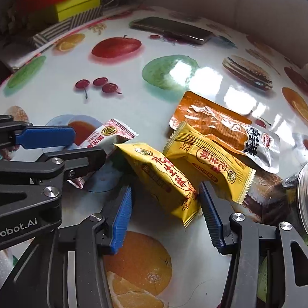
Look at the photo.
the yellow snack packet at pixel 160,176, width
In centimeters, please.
approx. 2.5 cm
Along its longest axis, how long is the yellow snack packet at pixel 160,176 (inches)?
approx. 2.7 in
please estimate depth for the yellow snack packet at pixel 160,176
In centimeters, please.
approx. 10.3 cm
